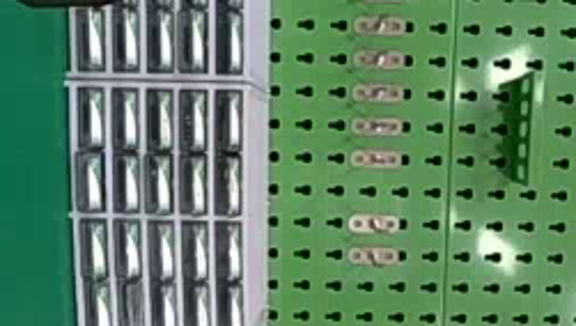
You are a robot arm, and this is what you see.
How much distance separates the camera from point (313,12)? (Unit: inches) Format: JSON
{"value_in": 29.9}
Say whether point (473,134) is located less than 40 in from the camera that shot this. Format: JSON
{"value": true}
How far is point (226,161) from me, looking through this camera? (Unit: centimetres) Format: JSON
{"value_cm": 63.0}
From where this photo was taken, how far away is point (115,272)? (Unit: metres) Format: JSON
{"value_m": 0.653}
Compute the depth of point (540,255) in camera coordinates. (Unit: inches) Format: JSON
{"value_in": 28.6}
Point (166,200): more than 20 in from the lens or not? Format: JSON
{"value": true}
